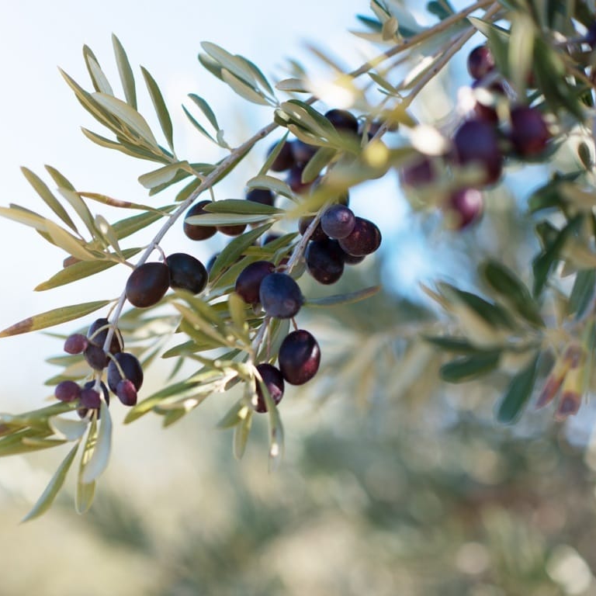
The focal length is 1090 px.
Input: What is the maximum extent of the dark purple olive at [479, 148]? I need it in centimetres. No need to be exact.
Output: 2 centimeters.
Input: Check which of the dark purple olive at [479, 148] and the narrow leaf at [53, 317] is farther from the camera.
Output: The narrow leaf.
